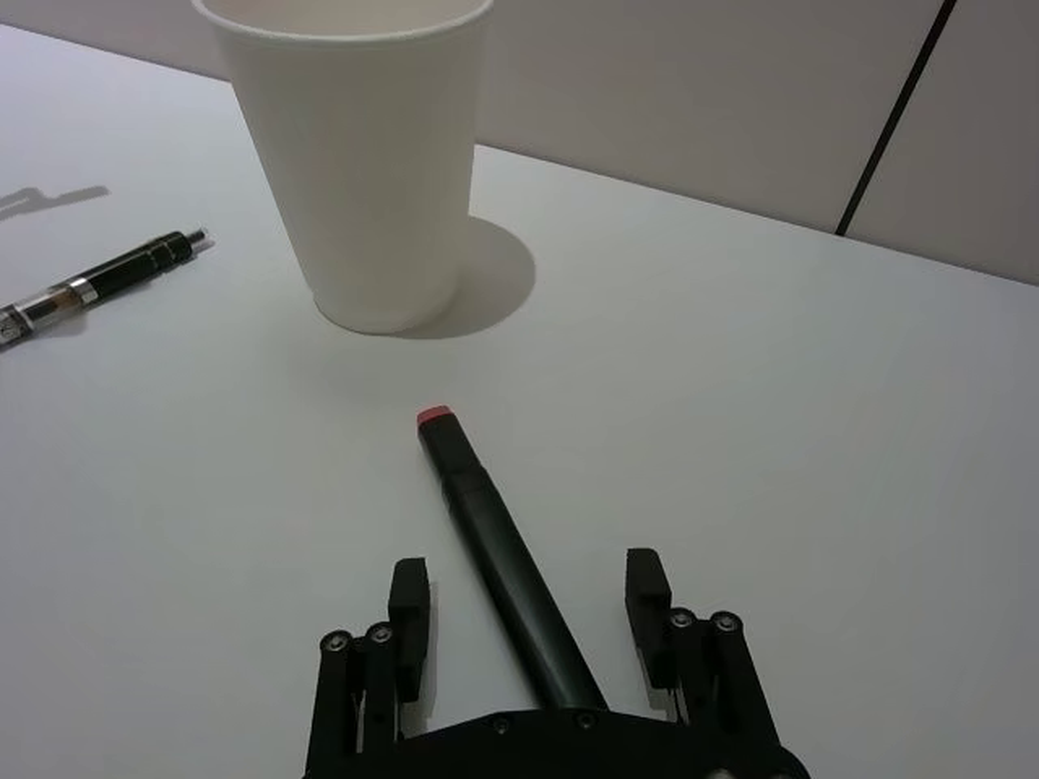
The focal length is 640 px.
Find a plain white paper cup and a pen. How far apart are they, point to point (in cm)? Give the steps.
Plain white paper cup: pixel (354, 90), depth ≈ 18.3 cm
Pen: pixel (560, 677), depth ≈ 16.5 cm
Difference across the image ≈ 17.1 cm
Depth difference = 18.3 - 16.5 = 1.8 cm
Straight-line distance = sqrt(difference across the image^2 + depth difference^2) = sqrt(17.1^2 + 1.8^2) = 17.2 cm
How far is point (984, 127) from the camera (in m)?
0.270
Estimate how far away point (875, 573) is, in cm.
20.6
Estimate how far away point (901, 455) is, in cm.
23.6
